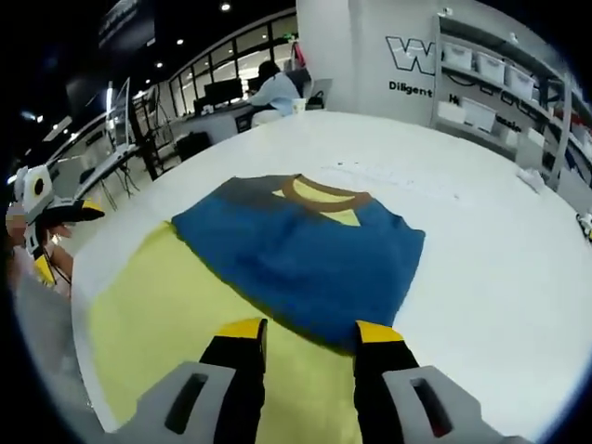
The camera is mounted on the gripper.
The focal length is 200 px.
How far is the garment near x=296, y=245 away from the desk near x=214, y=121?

Approximately 231.6cm.

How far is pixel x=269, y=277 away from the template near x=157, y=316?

Approximately 14.0cm.

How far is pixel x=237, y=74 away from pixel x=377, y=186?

Approximately 457.4cm.

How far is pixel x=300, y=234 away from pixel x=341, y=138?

Approximately 38.2cm.

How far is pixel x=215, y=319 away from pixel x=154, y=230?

Approximately 20.1cm.

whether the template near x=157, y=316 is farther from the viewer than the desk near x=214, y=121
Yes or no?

No.

